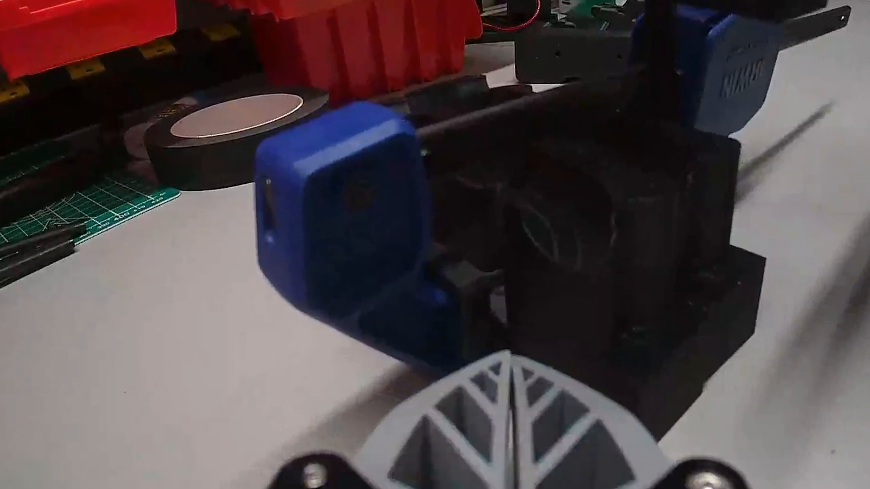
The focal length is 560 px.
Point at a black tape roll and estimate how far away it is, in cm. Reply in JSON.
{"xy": [199, 149], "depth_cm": 28.1}
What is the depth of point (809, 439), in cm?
12.7
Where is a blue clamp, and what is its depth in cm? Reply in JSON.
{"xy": [343, 213], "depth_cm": 10.5}
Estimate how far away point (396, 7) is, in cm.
40.2
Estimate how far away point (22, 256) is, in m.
0.23
